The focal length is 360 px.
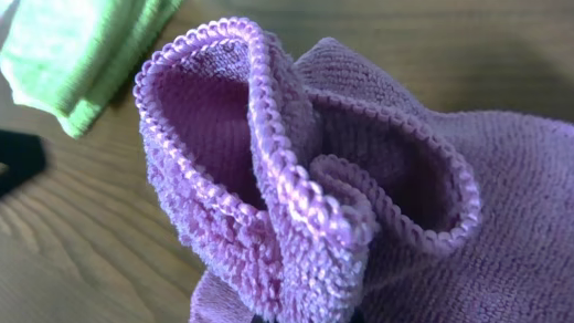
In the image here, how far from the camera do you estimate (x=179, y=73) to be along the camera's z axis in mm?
103

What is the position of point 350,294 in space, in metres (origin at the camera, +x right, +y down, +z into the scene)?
(0.011, 0.023, 0.063)

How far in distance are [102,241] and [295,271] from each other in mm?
240

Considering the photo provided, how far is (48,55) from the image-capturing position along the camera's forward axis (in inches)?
12.16

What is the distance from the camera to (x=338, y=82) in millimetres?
104

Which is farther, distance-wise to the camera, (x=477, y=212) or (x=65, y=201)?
(x=65, y=201)

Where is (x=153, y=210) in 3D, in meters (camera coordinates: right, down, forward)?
(-0.089, 0.033, 0.246)

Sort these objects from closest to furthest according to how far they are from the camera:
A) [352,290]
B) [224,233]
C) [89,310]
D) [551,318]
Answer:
[352,290]
[224,233]
[551,318]
[89,310]

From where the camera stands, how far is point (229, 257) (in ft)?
0.272

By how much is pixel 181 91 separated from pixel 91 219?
0.738 ft

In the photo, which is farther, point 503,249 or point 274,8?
point 274,8

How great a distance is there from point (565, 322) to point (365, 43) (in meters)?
0.157

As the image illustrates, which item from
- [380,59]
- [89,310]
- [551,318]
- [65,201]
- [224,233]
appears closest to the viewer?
[224,233]

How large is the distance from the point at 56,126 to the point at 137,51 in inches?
5.17

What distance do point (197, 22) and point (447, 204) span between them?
0.920 feet

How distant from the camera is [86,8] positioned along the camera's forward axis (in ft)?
0.997

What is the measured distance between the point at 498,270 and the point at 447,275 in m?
0.017

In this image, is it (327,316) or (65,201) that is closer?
(327,316)

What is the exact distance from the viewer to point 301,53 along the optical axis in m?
0.226

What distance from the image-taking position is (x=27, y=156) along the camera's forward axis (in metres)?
0.140

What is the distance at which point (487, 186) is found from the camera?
0.425ft

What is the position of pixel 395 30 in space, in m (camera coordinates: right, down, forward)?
(0.061, -0.073, 0.195)

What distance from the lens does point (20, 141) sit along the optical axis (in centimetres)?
13.9
